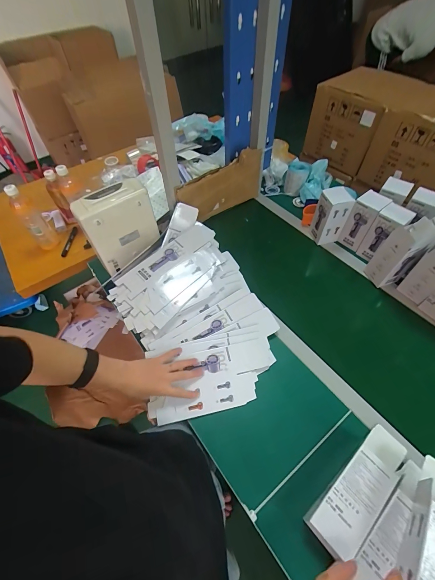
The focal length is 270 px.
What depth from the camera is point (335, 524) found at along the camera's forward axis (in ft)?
1.414

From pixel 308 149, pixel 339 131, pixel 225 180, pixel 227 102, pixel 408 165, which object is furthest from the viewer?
pixel 308 149

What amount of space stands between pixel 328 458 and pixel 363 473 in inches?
3.39

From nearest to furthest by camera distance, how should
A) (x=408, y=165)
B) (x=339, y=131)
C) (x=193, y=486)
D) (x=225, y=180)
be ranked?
(x=193, y=486), (x=225, y=180), (x=408, y=165), (x=339, y=131)

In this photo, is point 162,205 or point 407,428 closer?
point 407,428

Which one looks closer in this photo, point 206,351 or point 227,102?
point 206,351

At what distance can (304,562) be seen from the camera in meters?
0.445

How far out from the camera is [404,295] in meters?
0.760

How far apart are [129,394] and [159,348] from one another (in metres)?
0.135

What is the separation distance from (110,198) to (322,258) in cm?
72.5

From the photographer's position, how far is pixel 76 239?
0.934 meters

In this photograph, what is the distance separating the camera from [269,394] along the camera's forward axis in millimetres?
618

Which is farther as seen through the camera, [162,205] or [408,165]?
[408,165]

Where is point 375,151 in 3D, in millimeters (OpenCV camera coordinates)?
(778, -679, 1310)

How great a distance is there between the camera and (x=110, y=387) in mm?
510

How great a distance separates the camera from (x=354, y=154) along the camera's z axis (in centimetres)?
138.4

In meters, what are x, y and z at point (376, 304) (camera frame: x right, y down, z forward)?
(0.518, 0.049, 0.867)

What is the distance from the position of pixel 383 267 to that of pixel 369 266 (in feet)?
0.164

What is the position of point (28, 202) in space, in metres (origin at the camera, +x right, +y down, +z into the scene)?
(-0.584, -0.269, 0.822)

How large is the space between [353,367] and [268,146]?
801 mm

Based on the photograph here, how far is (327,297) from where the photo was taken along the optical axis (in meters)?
0.969

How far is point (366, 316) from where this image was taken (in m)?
0.880

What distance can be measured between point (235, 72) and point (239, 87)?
43mm
